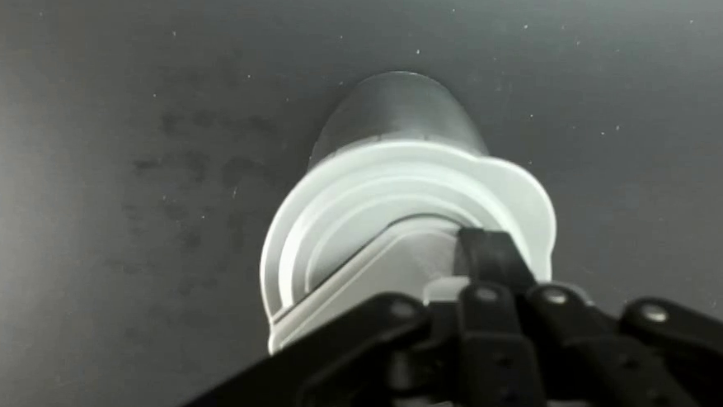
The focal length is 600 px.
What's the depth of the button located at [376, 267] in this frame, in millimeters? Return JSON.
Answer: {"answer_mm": 171}
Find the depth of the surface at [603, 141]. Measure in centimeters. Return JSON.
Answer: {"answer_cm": 40.5}
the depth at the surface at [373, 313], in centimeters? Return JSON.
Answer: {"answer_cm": 11.9}
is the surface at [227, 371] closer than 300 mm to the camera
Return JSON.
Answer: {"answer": false}
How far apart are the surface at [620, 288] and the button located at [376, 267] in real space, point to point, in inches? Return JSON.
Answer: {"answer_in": 12.8}
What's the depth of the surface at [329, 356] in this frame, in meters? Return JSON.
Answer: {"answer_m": 0.105}
